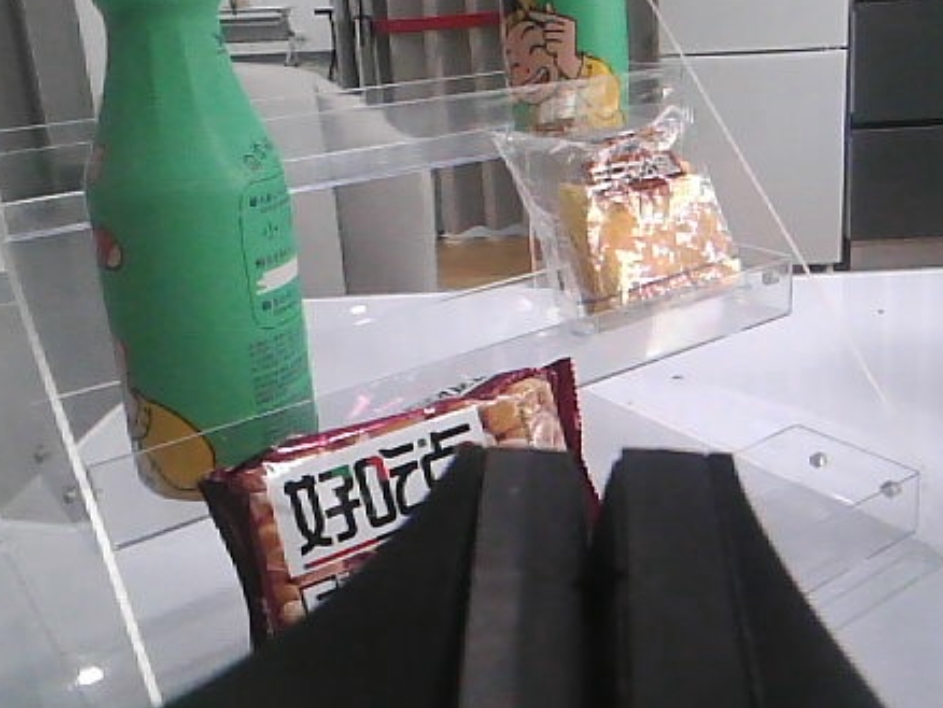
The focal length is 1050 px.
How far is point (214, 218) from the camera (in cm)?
34.8
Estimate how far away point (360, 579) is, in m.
0.089
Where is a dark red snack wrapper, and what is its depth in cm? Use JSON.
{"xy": [304, 511], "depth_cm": 34.0}
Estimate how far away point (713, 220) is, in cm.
53.4
